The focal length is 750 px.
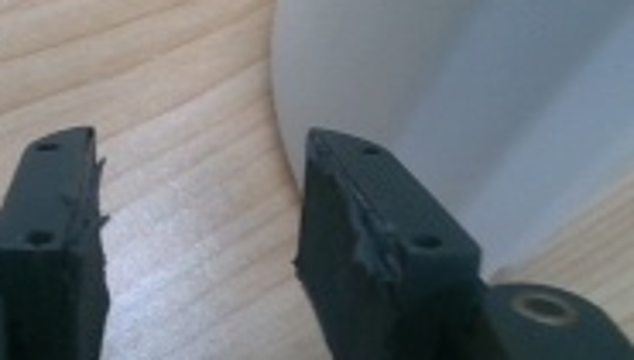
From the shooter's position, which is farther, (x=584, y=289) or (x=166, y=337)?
(x=584, y=289)

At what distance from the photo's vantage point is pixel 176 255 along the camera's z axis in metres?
0.14

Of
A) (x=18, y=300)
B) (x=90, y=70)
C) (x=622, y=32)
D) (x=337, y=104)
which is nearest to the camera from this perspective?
(x=18, y=300)

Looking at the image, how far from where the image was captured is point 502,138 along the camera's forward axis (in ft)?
0.39

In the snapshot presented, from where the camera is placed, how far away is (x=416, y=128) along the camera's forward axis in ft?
0.37

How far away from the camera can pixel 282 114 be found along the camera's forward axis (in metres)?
0.16

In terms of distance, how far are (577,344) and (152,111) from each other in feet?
0.34

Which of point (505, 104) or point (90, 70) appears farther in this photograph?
point (90, 70)

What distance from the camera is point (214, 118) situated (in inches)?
6.27

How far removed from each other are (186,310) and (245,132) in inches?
1.69

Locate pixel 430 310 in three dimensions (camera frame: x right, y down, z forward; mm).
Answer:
(11, 14, 82)

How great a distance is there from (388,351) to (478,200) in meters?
0.04

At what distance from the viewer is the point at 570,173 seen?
0.13 meters

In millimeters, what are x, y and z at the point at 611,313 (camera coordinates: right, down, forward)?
(57, 27, 162)

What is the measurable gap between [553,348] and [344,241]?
1.12 inches

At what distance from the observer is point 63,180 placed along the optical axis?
0.291 ft

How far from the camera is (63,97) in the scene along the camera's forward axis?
151mm

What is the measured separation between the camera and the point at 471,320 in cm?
8.2

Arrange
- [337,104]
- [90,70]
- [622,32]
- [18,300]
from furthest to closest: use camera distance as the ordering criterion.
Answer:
[90,70] > [337,104] > [622,32] > [18,300]

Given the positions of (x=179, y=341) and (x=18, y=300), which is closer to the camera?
(x=18, y=300)

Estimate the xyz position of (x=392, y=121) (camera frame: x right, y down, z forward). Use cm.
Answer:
(1.0, -0.8, 11.2)

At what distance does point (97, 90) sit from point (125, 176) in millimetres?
22

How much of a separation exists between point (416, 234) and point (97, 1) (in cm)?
11.4
